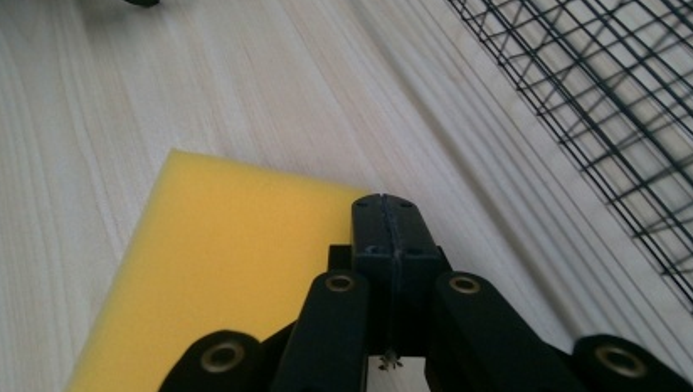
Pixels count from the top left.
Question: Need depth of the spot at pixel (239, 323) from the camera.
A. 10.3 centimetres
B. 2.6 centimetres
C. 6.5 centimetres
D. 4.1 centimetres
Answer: A

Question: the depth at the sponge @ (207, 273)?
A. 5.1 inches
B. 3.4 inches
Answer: A

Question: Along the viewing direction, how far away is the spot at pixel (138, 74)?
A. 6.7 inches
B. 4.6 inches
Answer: A

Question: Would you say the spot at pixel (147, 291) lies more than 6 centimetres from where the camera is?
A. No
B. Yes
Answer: B

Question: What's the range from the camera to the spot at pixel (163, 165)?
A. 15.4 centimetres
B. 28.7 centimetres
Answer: A

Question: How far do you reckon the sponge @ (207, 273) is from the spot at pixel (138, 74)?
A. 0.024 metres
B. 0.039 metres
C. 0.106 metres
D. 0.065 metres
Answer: C

